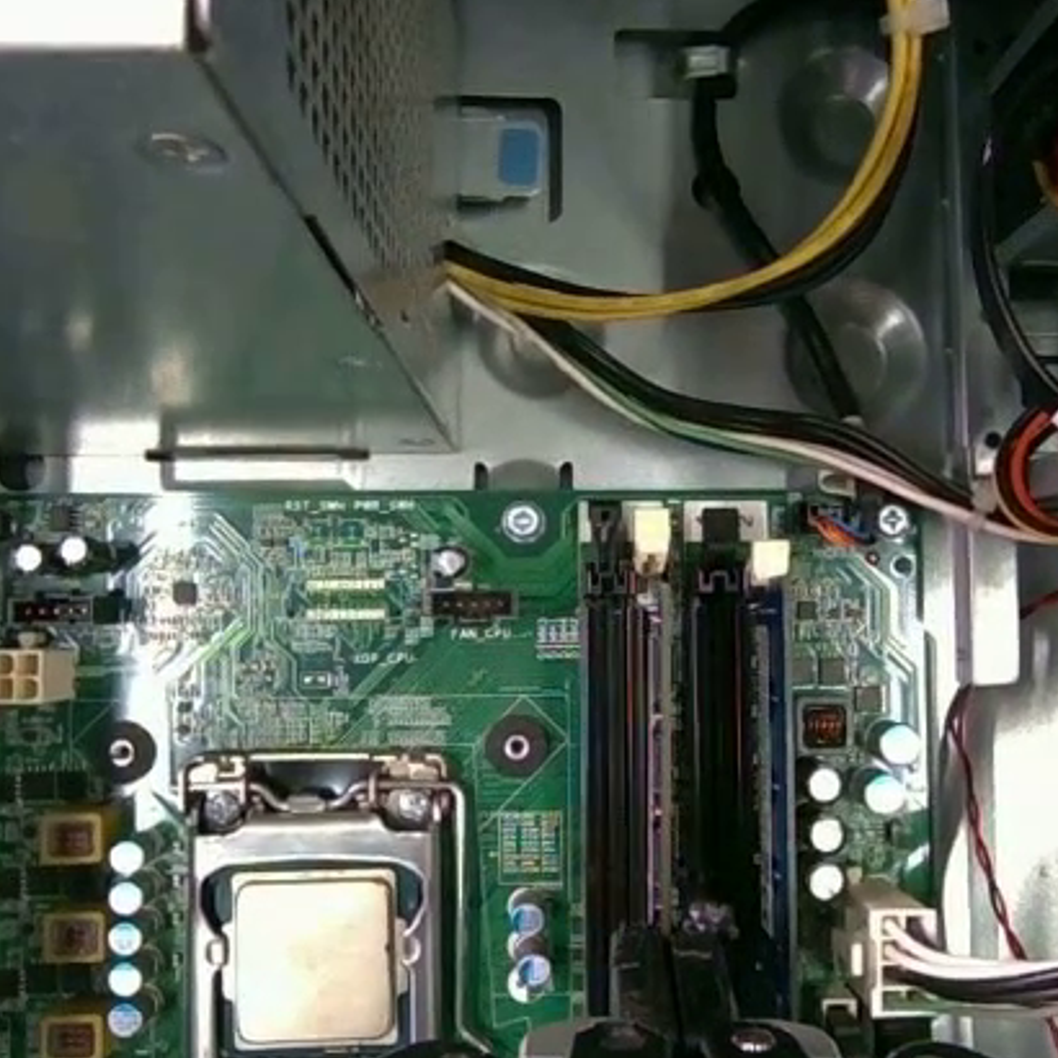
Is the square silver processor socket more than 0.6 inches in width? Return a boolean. true
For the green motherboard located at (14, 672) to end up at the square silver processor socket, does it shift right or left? right
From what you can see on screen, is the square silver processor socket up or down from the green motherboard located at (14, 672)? down
